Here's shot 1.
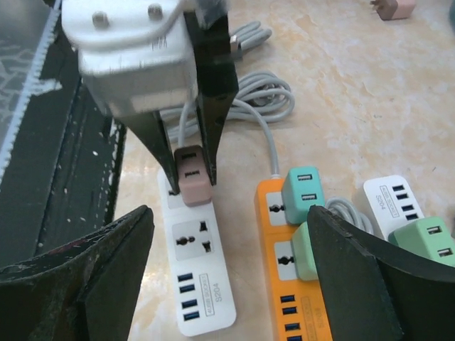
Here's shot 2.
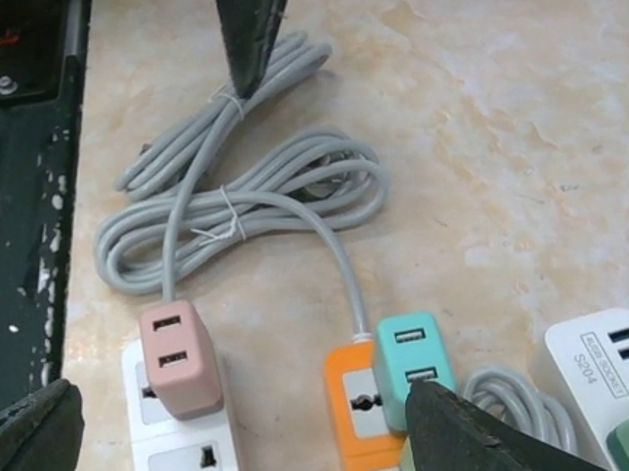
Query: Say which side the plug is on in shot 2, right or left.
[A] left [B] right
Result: [A] left
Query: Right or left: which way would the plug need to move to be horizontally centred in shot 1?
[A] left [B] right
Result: [A] left
